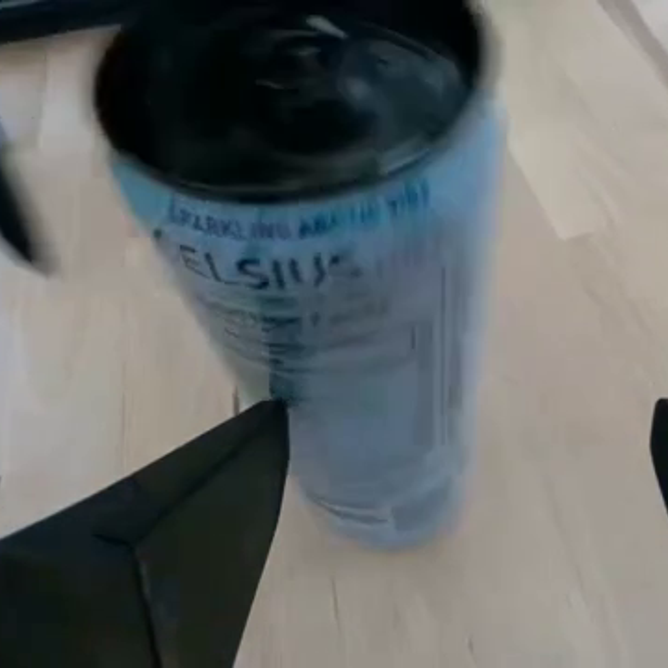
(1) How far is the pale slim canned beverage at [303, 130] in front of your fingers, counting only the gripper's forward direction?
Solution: Around 0.015 m to go.
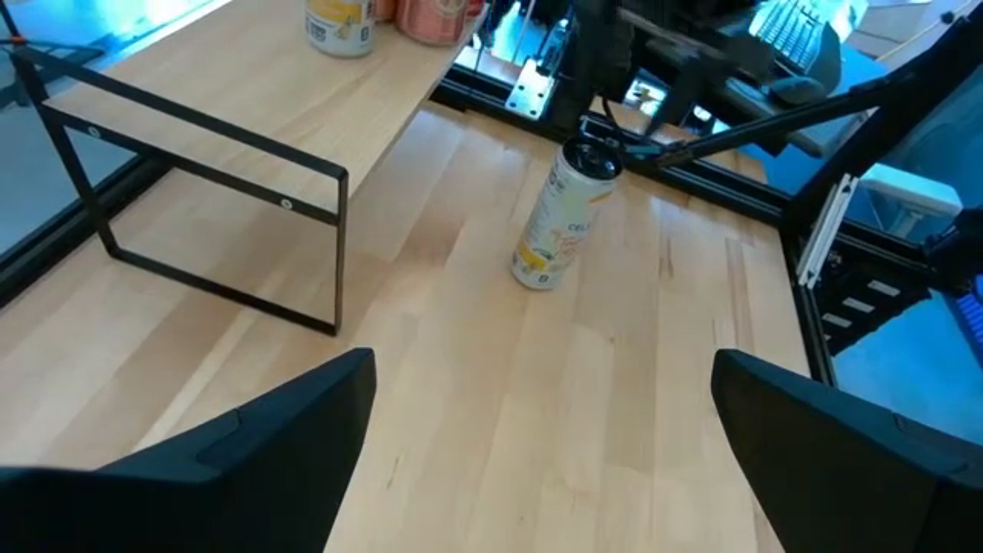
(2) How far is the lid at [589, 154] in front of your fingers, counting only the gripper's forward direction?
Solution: Around 0.337 m to go.
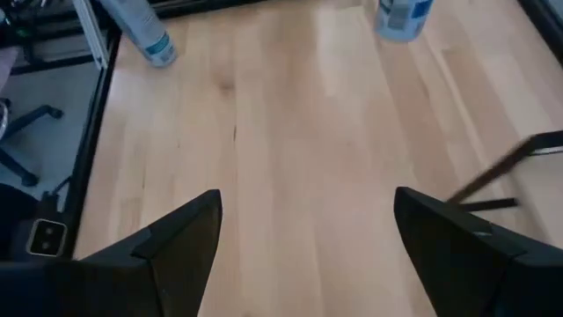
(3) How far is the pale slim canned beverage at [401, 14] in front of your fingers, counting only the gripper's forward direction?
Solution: Around 0.252 m to go.
